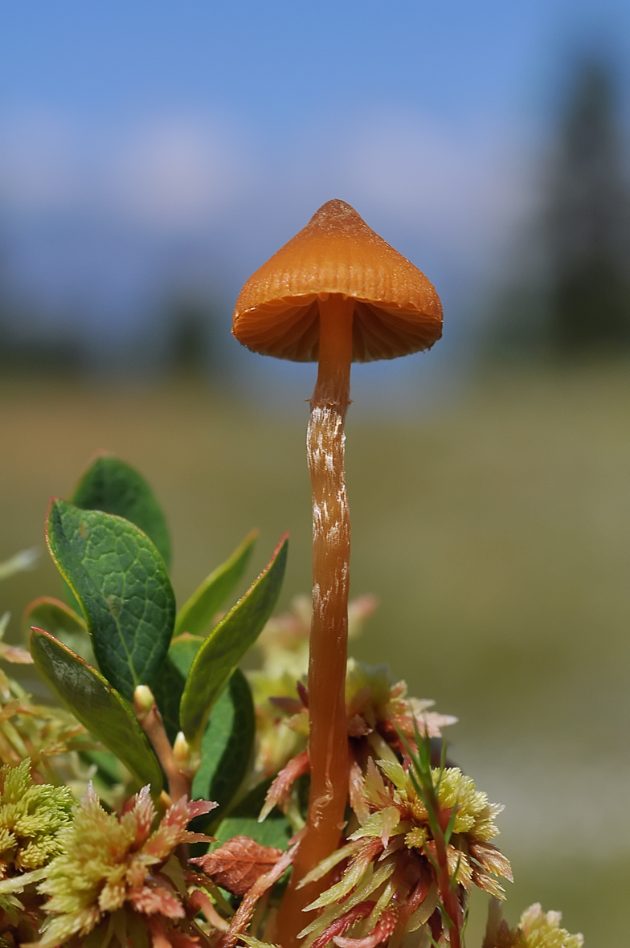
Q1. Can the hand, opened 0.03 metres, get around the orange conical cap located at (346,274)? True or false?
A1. true

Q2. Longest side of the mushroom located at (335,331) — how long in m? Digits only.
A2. 0.071

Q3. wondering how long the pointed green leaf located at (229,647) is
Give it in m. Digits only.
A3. 0.020

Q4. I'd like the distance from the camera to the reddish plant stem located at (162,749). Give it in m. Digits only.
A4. 0.096

